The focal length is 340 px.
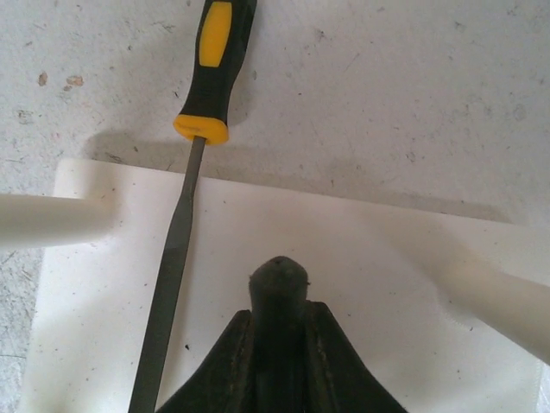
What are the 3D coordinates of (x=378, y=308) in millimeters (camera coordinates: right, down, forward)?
(34, 33, 110)

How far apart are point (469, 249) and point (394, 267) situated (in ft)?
0.08

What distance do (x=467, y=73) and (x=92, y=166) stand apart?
0.448ft

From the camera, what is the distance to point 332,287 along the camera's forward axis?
0.370 feet

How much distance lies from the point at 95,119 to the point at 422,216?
124 millimetres

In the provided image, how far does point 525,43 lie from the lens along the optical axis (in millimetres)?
108

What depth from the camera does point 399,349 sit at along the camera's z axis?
4.22 inches

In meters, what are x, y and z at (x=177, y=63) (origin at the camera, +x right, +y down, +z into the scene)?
(-0.036, -0.053, 0.123)

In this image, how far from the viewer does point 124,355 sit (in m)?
0.12

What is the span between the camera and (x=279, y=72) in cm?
11.8

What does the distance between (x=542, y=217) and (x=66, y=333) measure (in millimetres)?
169

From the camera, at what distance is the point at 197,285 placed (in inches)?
4.65

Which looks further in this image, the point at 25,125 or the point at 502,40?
the point at 25,125

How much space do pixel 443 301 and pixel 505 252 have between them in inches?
0.99

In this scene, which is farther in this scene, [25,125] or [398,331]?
[25,125]

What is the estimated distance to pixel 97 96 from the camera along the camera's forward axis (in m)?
0.13

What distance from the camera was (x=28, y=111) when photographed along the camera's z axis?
0.13 m

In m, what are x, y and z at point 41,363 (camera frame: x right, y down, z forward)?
(-0.087, 0.058, 0.123)

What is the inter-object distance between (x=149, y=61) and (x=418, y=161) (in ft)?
0.34

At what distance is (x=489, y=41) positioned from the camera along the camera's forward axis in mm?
109
